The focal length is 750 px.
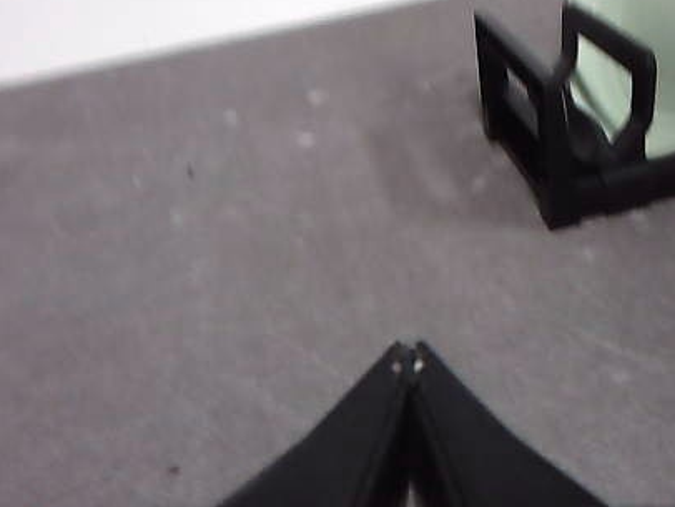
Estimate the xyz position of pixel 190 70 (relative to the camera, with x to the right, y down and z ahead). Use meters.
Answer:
(-0.125, -0.157, 0.655)

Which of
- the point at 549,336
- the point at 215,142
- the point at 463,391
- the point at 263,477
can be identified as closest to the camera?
the point at 263,477

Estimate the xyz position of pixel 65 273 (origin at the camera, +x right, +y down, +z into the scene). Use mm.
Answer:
(-142, 10, 414)

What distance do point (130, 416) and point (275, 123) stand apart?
26.7cm

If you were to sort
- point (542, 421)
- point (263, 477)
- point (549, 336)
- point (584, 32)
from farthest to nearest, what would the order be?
point (584, 32) > point (549, 336) > point (542, 421) > point (263, 477)

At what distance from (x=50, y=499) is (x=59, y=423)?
0.04 m

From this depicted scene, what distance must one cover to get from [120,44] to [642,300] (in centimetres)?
56.2

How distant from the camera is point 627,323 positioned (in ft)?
0.98

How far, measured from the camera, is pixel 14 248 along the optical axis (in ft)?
1.47

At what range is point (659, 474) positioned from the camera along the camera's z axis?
0.24 m

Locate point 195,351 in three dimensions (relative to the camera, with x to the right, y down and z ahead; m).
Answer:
(-0.061, 0.042, 0.339)

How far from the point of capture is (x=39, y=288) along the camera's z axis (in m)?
0.41

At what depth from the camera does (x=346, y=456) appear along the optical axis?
9.2 centimetres

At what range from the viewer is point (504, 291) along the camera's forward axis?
1.084 ft

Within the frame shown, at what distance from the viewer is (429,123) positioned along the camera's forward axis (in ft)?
1.59

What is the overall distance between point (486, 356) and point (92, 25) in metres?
0.55

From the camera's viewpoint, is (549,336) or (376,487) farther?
(549,336)

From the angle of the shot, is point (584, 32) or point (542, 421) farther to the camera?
point (584, 32)

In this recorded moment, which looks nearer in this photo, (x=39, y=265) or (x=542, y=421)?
(x=542, y=421)

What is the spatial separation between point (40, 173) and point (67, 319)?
0.604 feet

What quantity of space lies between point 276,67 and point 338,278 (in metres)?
0.31

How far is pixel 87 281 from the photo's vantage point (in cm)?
40.4

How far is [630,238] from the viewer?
1.128 ft
